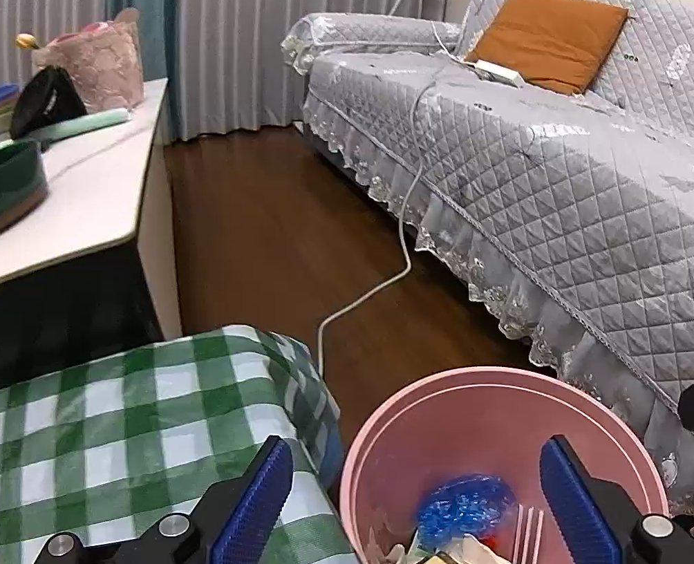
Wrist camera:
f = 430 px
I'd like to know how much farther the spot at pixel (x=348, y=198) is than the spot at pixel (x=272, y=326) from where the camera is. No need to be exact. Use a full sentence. Measured from the camera, the spot at pixel (x=348, y=198) sits behind the spot at pixel (x=272, y=326) by 52 centimeters.
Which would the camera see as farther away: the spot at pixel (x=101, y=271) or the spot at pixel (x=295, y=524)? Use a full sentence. Comparing how far the spot at pixel (x=101, y=271) and the spot at pixel (x=295, y=524) are from the camera, the farther is the spot at pixel (x=101, y=271).
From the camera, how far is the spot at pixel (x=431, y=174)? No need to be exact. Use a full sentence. The spot at pixel (x=431, y=174) has a depth from the camera of 85 centimeters.
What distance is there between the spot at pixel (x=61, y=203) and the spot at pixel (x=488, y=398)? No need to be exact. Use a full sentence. Going straight from the spot at pixel (x=61, y=203) to the spot at pixel (x=488, y=398) covers 44 centimeters.
